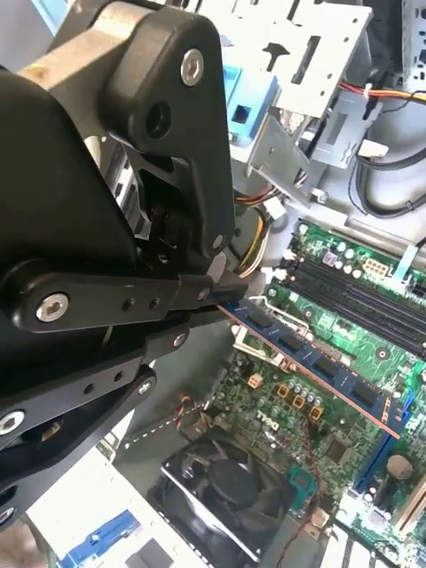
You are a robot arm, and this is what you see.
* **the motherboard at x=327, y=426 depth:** 0.34 m
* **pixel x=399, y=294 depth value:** 0.31 m
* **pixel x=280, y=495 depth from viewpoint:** 0.29 m
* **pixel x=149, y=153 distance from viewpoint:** 0.07 m
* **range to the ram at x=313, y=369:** 0.13 m
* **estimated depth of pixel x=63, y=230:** 0.07 m
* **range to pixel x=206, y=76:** 0.07 m
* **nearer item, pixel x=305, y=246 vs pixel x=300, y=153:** pixel x=300, y=153
